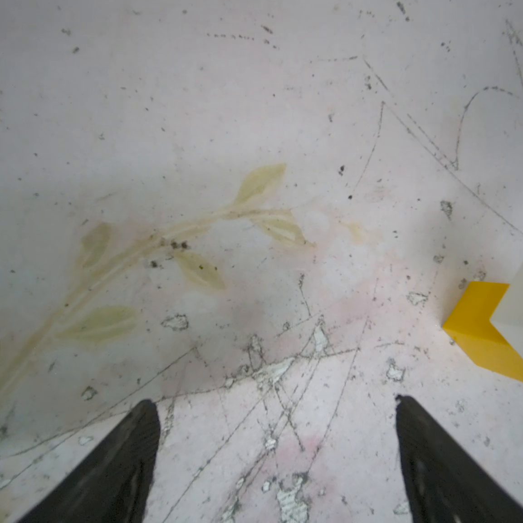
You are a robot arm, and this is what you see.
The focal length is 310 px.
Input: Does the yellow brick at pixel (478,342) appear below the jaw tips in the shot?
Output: no
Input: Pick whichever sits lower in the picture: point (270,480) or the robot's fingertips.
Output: point (270,480)
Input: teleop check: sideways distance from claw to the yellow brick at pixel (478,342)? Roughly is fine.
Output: right: 10 cm
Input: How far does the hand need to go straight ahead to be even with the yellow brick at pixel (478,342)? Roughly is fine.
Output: 5 cm
